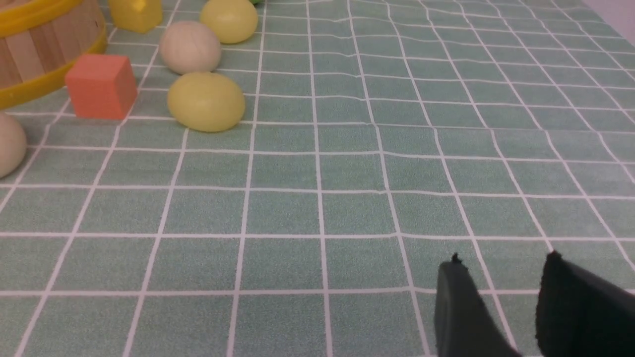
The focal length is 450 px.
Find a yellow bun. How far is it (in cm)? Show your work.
Position in the image: (206, 97)
Edge pixels: (167, 102), (245, 102)
Apparent span = 245 − 167 = 78 px
Physical span ≈ 5.6 cm
Depth = focal length × physical span / apparent span = 450 × 5.6 / 78 = 32.3 cm
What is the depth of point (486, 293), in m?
0.255
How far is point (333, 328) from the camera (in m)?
0.232
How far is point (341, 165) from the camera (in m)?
0.325
